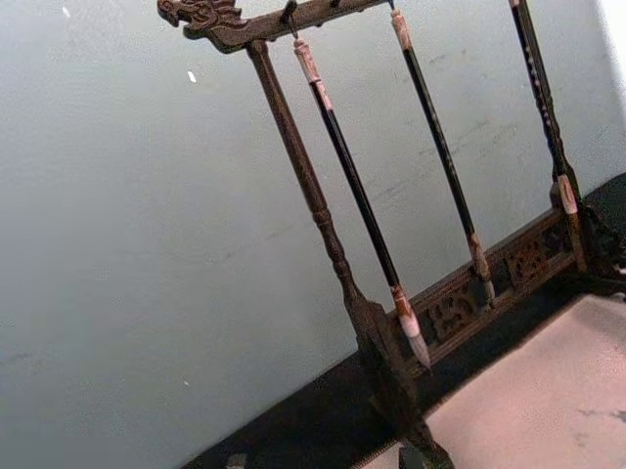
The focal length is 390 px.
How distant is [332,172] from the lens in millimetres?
421

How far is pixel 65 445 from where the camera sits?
1.252 feet

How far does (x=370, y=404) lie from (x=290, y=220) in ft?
0.660

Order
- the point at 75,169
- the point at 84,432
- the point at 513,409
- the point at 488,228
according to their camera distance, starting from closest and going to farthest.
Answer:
1. the point at 513,409
2. the point at 75,169
3. the point at 84,432
4. the point at 488,228

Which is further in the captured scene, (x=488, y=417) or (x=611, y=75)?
(x=611, y=75)

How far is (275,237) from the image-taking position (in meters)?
0.414

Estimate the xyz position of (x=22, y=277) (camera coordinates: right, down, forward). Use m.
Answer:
(-0.262, 0.043, 0.343)

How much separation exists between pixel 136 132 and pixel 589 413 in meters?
0.436

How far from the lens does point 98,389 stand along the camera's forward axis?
383 millimetres

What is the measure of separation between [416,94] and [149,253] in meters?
0.335

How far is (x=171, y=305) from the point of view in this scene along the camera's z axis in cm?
39.1

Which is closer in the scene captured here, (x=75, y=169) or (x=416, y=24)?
(x=75, y=169)

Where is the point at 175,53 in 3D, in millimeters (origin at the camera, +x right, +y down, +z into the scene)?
(-127, -161, 350)

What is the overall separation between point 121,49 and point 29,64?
0.073 meters

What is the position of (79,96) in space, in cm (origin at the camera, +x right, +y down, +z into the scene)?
(-20.4, -11.5, 33.1)

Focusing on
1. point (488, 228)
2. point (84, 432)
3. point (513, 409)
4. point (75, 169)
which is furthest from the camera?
point (488, 228)

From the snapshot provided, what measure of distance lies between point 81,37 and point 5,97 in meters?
0.079

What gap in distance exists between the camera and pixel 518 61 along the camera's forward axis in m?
0.475

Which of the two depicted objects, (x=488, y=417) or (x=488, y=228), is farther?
(x=488, y=228)

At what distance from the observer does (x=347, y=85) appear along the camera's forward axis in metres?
0.409

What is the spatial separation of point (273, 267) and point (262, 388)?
0.143 meters

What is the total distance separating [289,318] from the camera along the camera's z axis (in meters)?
0.436

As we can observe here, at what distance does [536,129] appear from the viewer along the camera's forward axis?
0.504 meters
